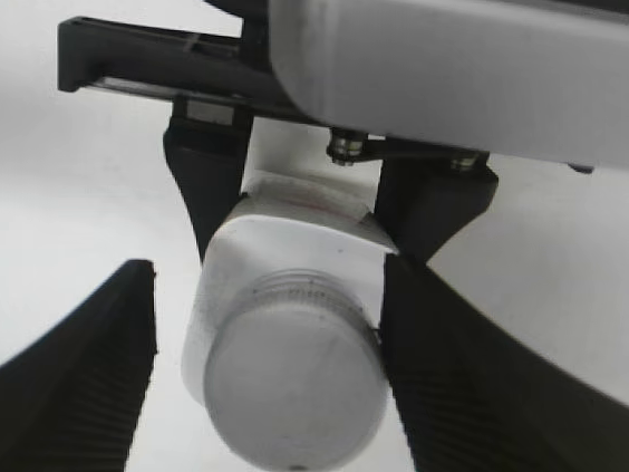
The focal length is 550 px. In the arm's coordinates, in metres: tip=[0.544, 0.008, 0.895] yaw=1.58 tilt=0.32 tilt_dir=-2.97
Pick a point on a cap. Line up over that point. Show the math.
Cap: at (294, 386)
Spot straight below the gripper: (269, 298)
Gap right in the image ≈ 0.006 m
Gap up in the image ≈ -0.015 m
Image right, in the arm's axes = (cos(yaw), sin(yaw)) = (cos(1.58), sin(1.58)) = (-0.009, 1.000)
Image up, in the arm's axes = (-sin(yaw), cos(yaw)) = (-1.000, -0.009)
Move = gap right × image right + gap up × image up = 0.006 × (-0.009, 1.000) + (-0.015) × (-1.000, -0.009) = (0.015, 0.006) m
Goal = tip + move = (0.544, 0.008) + (0.015, 0.006) = (0.559, 0.014) m
Length of the move = √(0.015² + 0.006²) = 0.016 m
Lined up before moving (within 0.02 m)? 0.016 < 0.02, so yes
